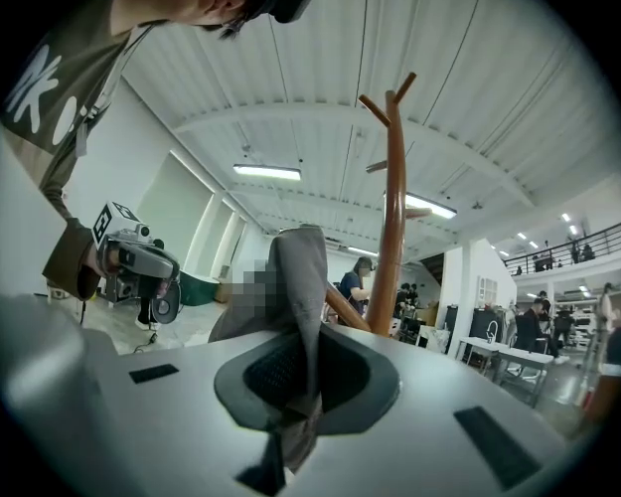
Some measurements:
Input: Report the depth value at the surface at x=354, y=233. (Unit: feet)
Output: 14.4
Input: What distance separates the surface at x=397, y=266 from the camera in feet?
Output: 0.6
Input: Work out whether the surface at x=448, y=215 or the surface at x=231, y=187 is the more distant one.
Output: surface at x=231, y=187
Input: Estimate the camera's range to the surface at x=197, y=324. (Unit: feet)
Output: 6.3
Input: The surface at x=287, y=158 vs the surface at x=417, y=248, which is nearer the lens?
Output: surface at x=287, y=158
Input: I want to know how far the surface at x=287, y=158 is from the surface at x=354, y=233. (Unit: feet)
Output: 9.6
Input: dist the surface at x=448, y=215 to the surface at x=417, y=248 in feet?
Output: 7.9
